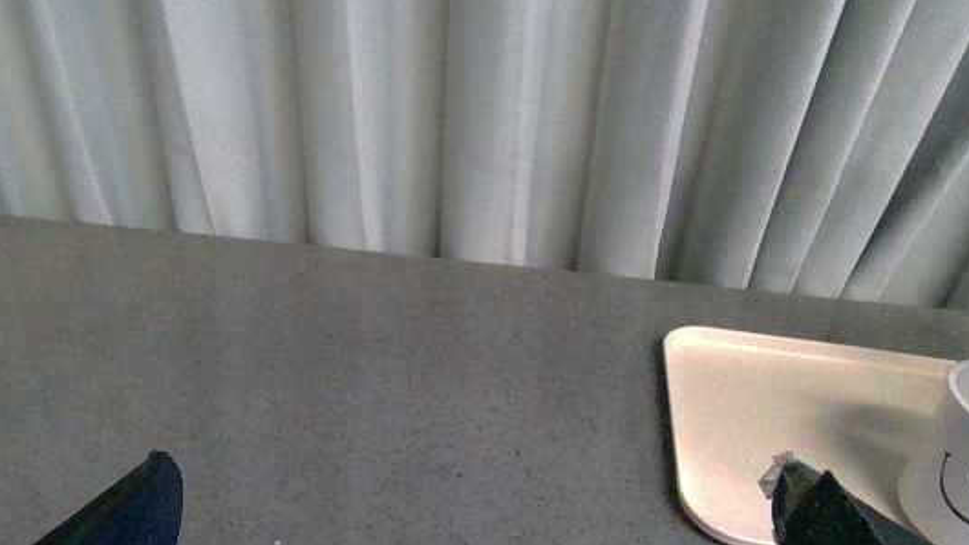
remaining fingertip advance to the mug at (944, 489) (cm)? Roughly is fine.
21 cm.
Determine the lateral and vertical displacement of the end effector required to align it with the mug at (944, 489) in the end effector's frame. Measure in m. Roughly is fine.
Go 0.28 m to the right and 0.20 m down.
